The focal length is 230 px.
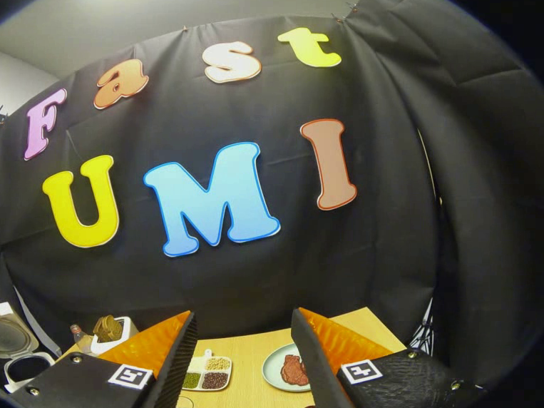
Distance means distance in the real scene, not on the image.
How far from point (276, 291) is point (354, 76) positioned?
899 millimetres

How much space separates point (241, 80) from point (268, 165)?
0.353 metres

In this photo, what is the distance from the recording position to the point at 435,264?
65.1cm

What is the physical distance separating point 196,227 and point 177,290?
9.12 inches

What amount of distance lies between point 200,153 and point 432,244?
84.0 cm

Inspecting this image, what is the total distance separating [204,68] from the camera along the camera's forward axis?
2.100ft

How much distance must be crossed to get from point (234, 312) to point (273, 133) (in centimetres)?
62.3

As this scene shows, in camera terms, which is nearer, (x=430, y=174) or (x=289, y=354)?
(x=289, y=354)

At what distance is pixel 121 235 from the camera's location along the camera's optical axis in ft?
1.886

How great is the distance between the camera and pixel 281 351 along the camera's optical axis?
1.585 ft

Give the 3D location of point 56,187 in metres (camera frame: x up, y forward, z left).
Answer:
(0.082, 0.521, 0.724)

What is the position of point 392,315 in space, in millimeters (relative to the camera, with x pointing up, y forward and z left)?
(-450, 670, -465)

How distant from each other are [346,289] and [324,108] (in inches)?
26.25

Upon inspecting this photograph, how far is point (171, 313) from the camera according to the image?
1.949ft

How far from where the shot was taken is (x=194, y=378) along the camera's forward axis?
0.405 meters

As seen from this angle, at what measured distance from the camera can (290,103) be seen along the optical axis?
0.670 metres

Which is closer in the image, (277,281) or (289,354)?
(289,354)

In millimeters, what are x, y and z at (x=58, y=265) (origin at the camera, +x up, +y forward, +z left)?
(-236, 510, 736)

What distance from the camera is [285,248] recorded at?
64.4 cm

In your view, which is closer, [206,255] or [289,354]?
[289,354]

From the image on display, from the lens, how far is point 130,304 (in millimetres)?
570
